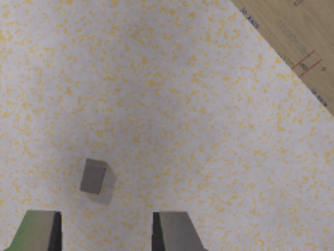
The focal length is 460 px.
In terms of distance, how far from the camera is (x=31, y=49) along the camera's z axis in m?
0.338

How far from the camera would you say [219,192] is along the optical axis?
409mm

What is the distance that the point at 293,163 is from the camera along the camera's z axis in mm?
400

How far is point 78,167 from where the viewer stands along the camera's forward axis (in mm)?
388

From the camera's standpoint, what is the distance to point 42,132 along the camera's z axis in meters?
0.371

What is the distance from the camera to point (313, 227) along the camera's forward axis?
43.3 cm

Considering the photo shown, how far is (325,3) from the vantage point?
1.165m

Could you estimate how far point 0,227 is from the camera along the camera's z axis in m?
0.412
